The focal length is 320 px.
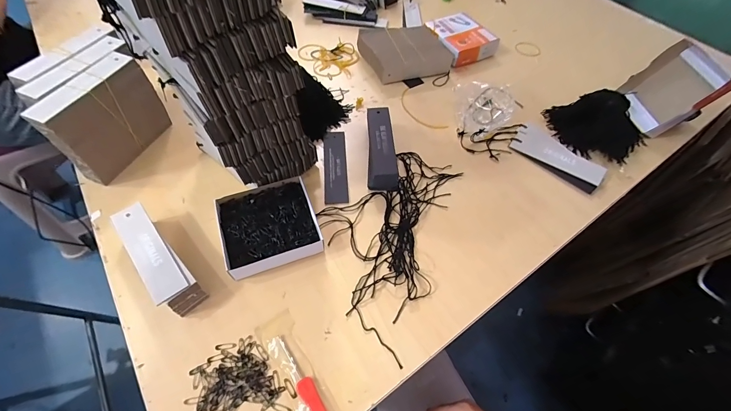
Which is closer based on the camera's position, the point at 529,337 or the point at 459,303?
the point at 459,303

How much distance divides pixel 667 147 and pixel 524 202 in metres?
0.265

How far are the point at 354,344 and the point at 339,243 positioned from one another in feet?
0.374

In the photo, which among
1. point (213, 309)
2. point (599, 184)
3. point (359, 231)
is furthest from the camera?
point (599, 184)

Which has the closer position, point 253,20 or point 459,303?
point 253,20

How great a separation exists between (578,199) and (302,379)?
1.344 ft

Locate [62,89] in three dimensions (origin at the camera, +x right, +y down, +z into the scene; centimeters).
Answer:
(-33.5, -12.8, 35.8)

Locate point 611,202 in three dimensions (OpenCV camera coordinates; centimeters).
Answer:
(33.5, -0.4, 44.1)

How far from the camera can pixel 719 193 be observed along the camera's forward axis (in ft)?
2.269

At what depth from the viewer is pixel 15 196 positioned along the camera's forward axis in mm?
862

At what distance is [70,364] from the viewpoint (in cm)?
93.3

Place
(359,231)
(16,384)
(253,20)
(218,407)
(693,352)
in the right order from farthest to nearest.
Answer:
(16,384) → (693,352) → (359,231) → (218,407) → (253,20)

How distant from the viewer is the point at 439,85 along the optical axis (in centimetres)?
56.1

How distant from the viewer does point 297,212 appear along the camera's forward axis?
37.9 centimetres

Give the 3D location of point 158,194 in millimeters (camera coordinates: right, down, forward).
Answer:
(-263, -14, 410)

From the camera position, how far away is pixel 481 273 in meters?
0.371

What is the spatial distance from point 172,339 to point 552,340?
1.040 metres

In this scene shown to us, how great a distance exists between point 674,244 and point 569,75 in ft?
1.603

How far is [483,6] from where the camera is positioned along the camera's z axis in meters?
0.736

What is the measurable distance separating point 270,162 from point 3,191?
3.103ft

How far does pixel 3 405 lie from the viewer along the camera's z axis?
0.860 meters

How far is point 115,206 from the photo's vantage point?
398mm

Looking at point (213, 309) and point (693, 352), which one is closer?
point (213, 309)
